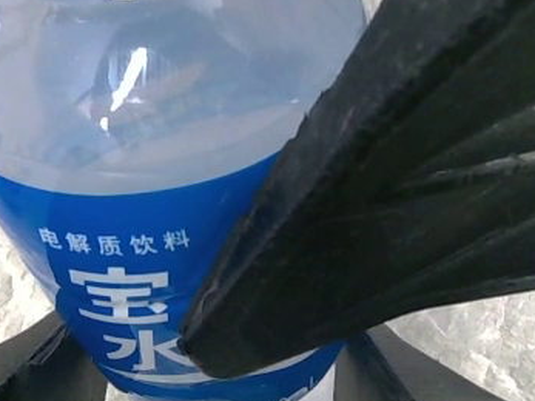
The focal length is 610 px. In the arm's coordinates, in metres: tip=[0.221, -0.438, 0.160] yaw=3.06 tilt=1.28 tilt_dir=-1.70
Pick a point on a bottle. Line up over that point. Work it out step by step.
Bottle: pixel (156, 30)
Where the gripper would land: (225, 302)
Gap right in the image ≈ -0.017 m
Gap up in the image ≈ 0.008 m
Image right, in the arm's axes = (cos(yaw), sin(yaw)) = (cos(3.06), sin(3.06)) = (-0.997, 0.082)
Image up, in the arm's axes = (-sin(yaw), cos(yaw)) = (-0.082, -0.997)
Move = gap right * image right + gap up * image up = -0.017 * (-0.997, 0.082) + 0.008 * (-0.082, -0.997) = (0.016, -0.009) m
Goal = tip + move = (0.221, -0.438) + (0.016, -0.009) = (0.237, -0.447) m
Length of the move = sqrt(0.016^2 + (-0.009)^2) = 0.018 m
Already lined up (within 0.02 m)? 0.018 < 0.02, so yes
